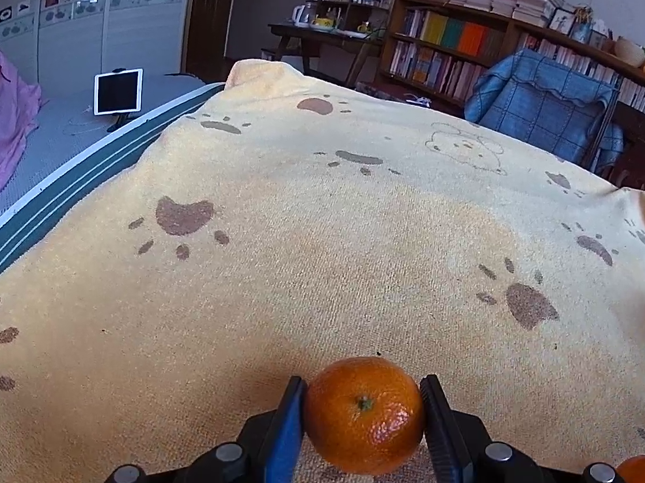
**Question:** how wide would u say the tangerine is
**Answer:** 0.04 metres

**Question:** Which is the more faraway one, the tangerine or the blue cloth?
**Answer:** The blue cloth

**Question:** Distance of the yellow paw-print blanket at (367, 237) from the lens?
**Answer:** 0.22 metres

